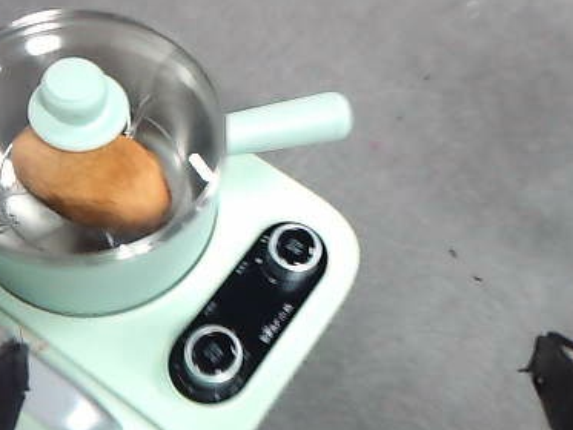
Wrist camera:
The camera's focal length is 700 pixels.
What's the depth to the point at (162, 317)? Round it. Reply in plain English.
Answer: The estimated depth of the point at (162, 317) from the camera is 17 inches.
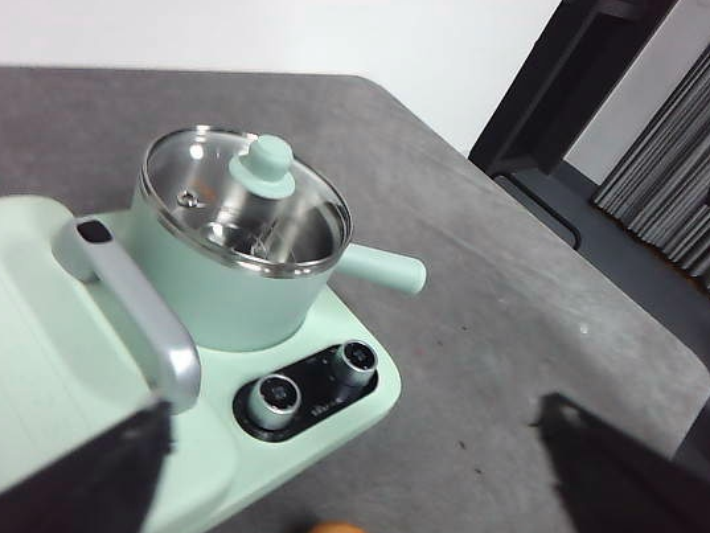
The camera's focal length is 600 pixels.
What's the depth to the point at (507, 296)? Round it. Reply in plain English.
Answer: The estimated depth of the point at (507, 296) from the camera is 31 inches.
